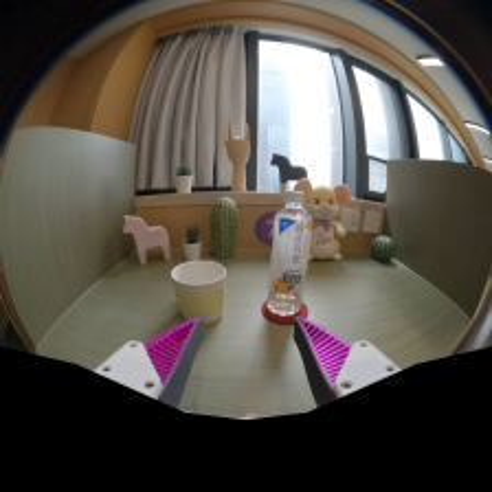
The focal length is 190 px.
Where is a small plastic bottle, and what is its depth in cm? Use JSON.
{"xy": [293, 227], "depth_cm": 27.6}
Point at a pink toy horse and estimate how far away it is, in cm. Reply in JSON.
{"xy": [143, 236], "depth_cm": 51.4}
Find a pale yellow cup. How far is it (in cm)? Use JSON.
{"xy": [198, 286], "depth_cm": 27.4}
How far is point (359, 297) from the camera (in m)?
0.38
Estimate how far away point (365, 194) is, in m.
1.15
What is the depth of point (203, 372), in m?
0.21
